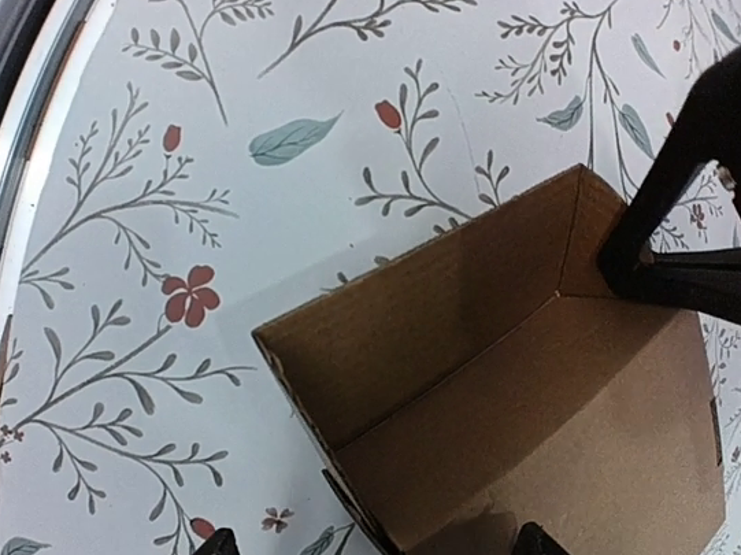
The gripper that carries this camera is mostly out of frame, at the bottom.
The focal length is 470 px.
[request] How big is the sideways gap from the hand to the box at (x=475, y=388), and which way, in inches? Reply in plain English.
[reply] The side-to-side move that centers the gripper on the box at (x=475, y=388) is 1.2in right.
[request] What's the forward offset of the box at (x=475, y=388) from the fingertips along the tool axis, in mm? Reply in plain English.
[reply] In the pointing direction, the distance still to close between the jaws and the box at (x=475, y=388) is 48mm.
